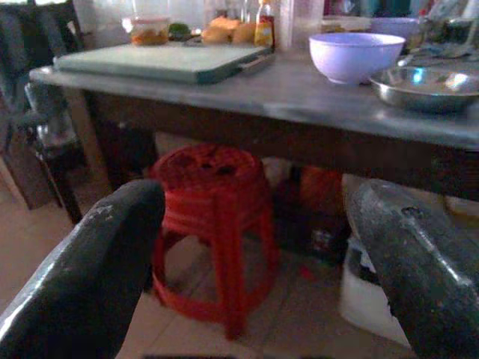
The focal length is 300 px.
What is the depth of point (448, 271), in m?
0.060
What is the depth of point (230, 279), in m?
0.729
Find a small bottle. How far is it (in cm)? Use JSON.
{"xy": [265, 18], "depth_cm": 68.7}
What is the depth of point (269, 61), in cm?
60.0
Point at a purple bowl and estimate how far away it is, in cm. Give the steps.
Position in the image: (346, 57)
Endpoints: (312, 58), (397, 58)
Size in pixels = 397 - 312 = 85 px
Real size ≈ 11.8 cm
Distance from the camera = focal length × real size / size in pixels = 300 × 11.8 / 85 = 41.6 cm
